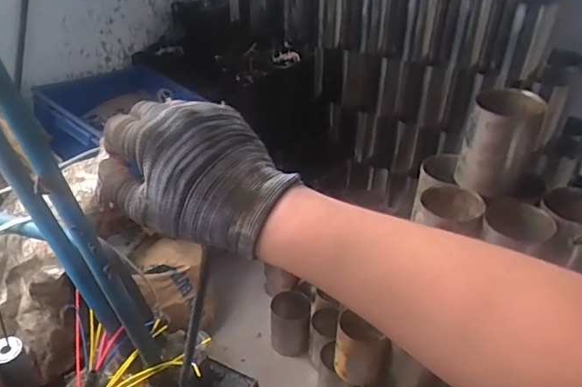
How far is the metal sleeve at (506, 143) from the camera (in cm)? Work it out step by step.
Endpoints: (519, 88), (484, 197)
Physical size ≈ 17.2 cm
Apparent size = √((519 - 484)² + (197 - 88)²) = 114 px
Focal length ≈ 510 px
Distance = focal length · physical size / apparent size = 510 · 17.2 / 114 = 76.9 cm
